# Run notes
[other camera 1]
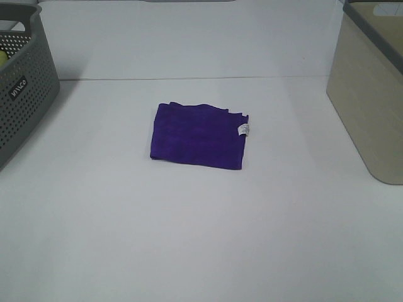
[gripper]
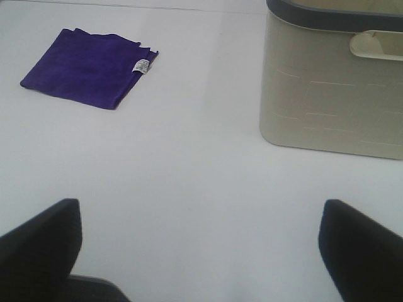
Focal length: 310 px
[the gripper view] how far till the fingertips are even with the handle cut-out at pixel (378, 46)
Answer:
0.221m ahead.
